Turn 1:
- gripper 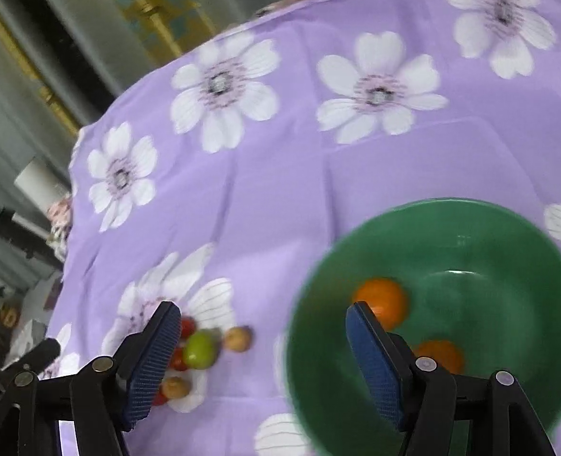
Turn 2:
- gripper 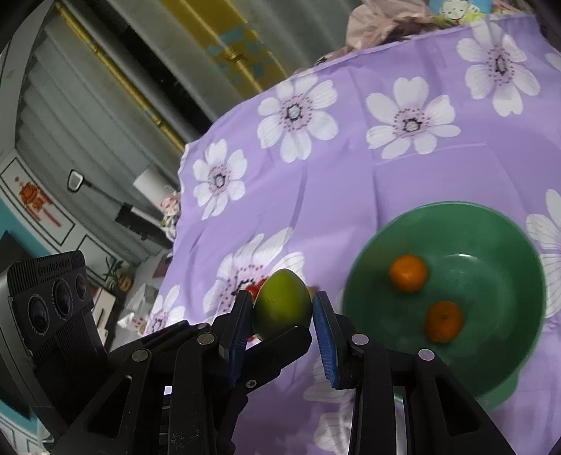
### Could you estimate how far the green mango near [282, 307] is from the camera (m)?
0.108 meters

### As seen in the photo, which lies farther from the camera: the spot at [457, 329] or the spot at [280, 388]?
the spot at [280, 388]

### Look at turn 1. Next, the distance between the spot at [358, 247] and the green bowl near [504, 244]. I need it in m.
0.122 meters

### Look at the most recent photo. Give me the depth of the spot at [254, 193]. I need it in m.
0.623 meters

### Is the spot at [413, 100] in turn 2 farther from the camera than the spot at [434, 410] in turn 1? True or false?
true

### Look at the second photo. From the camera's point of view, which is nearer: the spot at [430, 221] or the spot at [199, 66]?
the spot at [430, 221]

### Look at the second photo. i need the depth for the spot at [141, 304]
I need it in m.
0.868 meters

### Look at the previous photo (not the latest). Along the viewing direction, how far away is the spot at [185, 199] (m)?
0.521 meters

